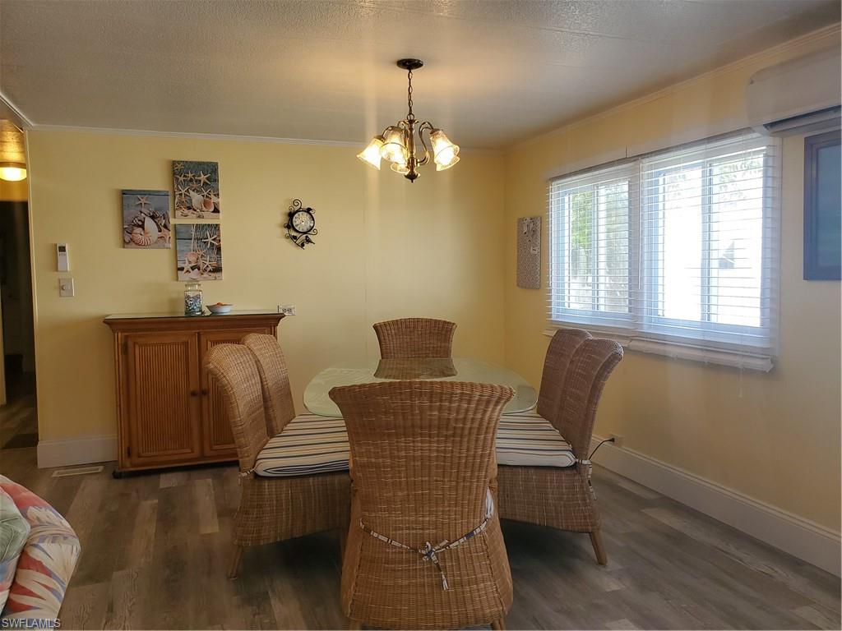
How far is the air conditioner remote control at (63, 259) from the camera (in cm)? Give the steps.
Edge pixels: (61, 243), (63, 272)
Physical size across the line of sight: about 19.3 cm
Size in pixels = sqrt((63 - 61)^2 + (272 - 243)^2) = 29 px
Focal length: about 630 px
Depth = focal length * physical size / size in pixels = 630 * 19.3 / 29 = 419.3 cm
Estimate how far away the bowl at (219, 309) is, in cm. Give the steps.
Edge pixels: (206, 309), (232, 309)
Physical size across the line of sight: about 16.8 cm
Size in pixels = 232 - 206 = 26 px
Depth = focal length * physical size / size in pixels = 630 * 16.8 / 26 = 407.1 cm
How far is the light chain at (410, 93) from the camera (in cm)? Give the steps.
Edge pixels: (408, 70), (411, 121)
Physical size across the line of sight: about 23.2 cm
Size in pixels = sqrt((411 - 408)^2 + (121 - 70)^2) = 51 px
Depth = focal length * physical size / size in pixels = 630 * 23.2 / 51 = 286.6 cm
